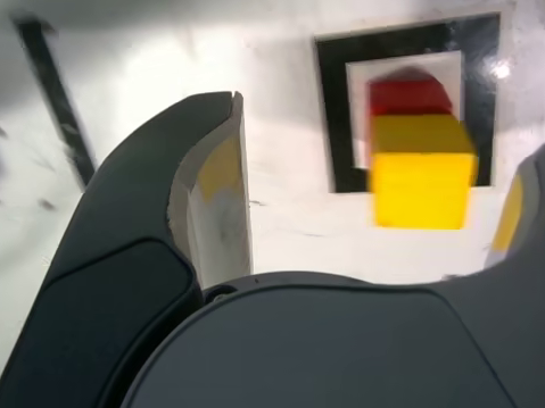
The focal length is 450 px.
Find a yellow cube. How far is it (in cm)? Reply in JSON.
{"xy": [421, 155], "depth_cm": 18.5}
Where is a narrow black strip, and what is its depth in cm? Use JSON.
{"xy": [30, 27], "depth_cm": 29.0}
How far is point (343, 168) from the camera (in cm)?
28.7
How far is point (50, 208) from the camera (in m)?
0.36
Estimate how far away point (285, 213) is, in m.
0.31
